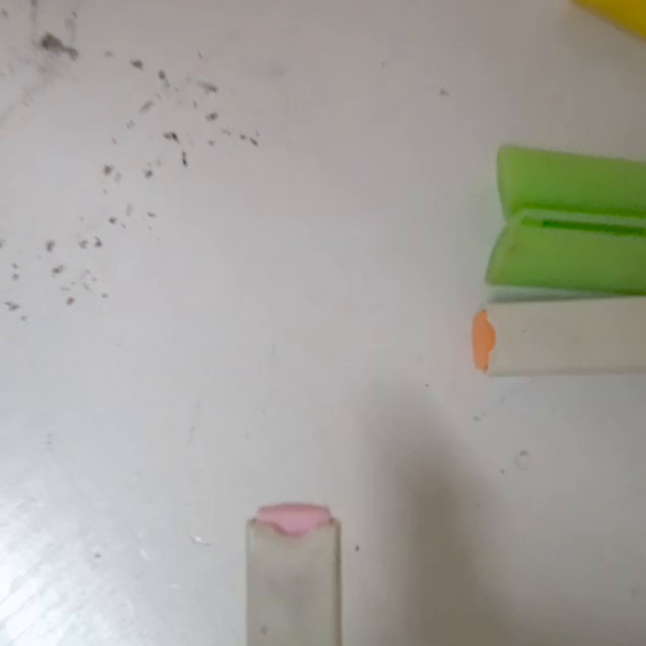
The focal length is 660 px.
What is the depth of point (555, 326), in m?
0.131
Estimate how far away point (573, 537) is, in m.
0.133
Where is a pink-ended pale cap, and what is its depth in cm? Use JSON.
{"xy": [297, 519], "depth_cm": 9.3}
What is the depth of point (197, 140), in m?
0.151
